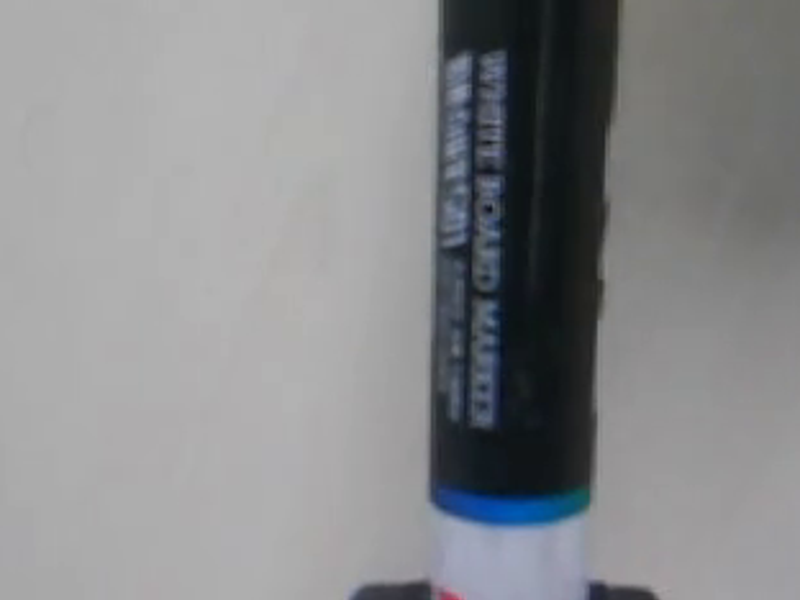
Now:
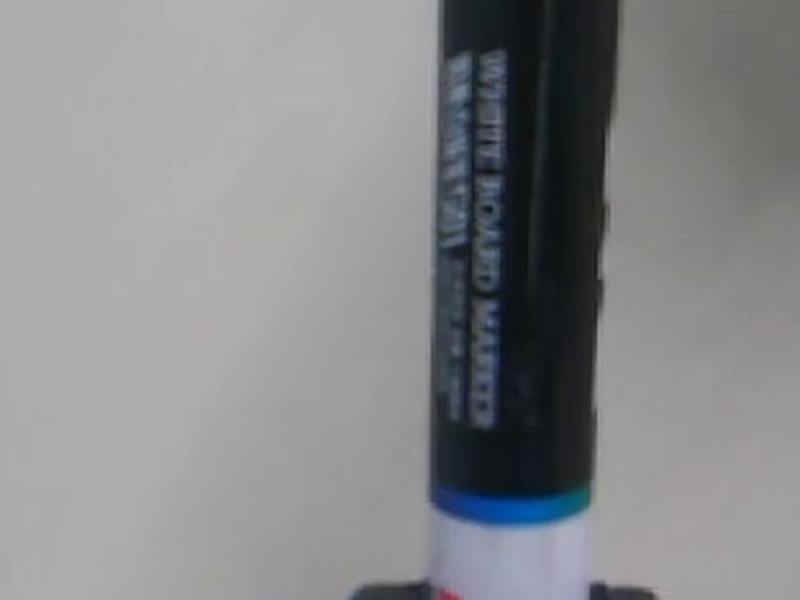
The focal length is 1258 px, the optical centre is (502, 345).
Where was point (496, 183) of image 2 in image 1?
moved
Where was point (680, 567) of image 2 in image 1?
[790, 489]
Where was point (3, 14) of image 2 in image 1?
[79, 151]
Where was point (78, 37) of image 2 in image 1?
[147, 154]
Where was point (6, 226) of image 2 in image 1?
[125, 337]
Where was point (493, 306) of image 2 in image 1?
moved
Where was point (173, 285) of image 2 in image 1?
[281, 352]
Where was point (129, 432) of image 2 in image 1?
[274, 491]
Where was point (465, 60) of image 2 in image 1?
moved
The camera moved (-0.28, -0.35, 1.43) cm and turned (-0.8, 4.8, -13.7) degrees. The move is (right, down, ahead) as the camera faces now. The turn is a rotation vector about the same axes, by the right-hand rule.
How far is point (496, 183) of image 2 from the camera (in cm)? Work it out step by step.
Match in image 1: it moved, so can't triangulate
Estimated depth: about 9.1 cm
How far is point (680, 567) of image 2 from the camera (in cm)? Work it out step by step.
Match in image 1: (790, 489)
Lens distortion: small
Without the rotation = (790, 489) rotated by (0.8, -4.8, 13.7) degrees = (642, 520)
Shift in y = 520 - 567 = -47 px
Pixels from centre = 520 - 345 = 175 px
Depth = (focal length * move down - pixels from centre * move ahead) / shift = (1258 * (-0.35) - 175 * 1.43) / (-47) = (-440.3 - 250.25) / (-47) = -690.55 / (-47) = 14.7 cm
